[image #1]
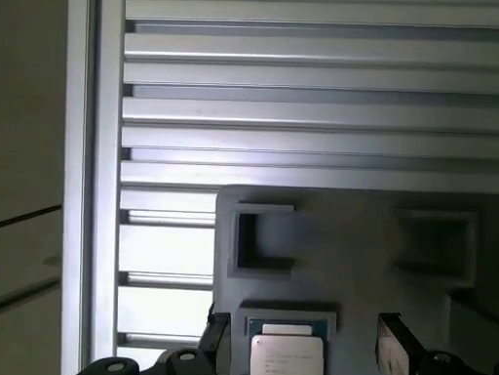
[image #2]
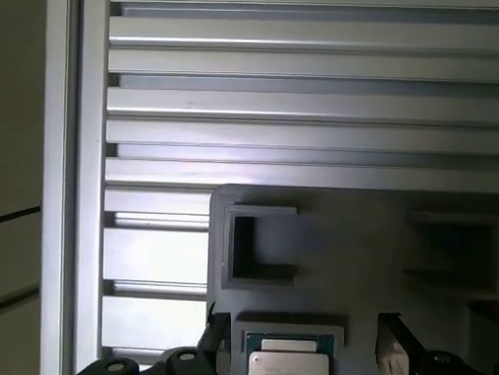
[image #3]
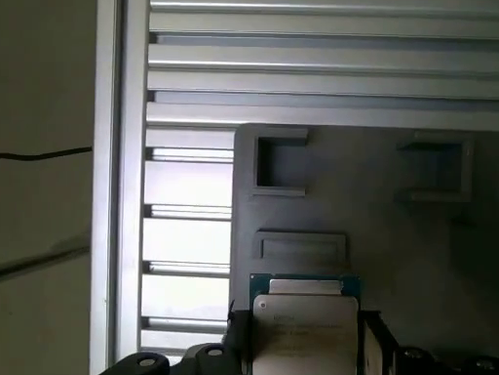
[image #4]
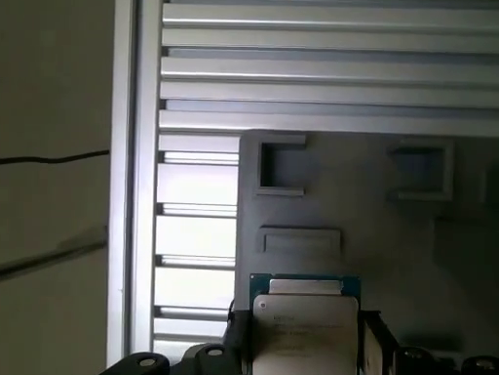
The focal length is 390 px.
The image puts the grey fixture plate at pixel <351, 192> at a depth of 10.9 inches.
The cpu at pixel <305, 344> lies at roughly 5.9 inches from the camera.
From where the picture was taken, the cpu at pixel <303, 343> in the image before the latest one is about 5.9 inches away.
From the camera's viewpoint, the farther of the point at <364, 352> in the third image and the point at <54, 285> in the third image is the point at <54, 285> in the third image.
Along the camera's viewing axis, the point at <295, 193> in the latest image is 9.6 inches out.
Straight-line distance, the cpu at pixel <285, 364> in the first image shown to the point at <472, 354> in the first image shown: 4.3 inches.
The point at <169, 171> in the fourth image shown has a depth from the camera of 11.7 inches.
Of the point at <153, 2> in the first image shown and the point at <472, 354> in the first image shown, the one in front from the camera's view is the point at <472, 354> in the first image shown.
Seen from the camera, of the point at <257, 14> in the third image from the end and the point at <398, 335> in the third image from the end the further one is the point at <257, 14> in the third image from the end.
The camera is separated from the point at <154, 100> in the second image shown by 8.9 inches.
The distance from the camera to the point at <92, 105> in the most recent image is 45.5 inches.
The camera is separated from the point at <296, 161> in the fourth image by 11.1 inches.
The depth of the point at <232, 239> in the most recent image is 11.5 inches.
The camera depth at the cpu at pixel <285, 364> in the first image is 8.5 inches.
